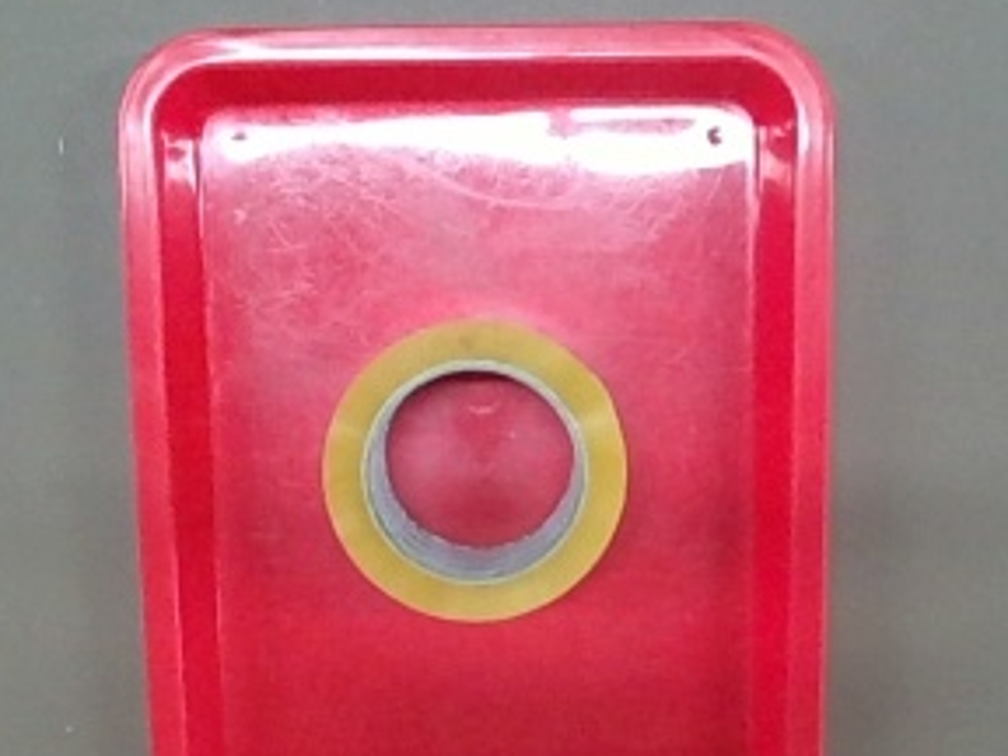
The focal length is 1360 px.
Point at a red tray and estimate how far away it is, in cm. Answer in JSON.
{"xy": [481, 292], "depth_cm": 53.8}
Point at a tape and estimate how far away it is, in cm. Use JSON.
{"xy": [439, 579], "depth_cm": 50.3}
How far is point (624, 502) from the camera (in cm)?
50.7
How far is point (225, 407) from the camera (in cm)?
54.5
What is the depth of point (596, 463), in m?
0.502
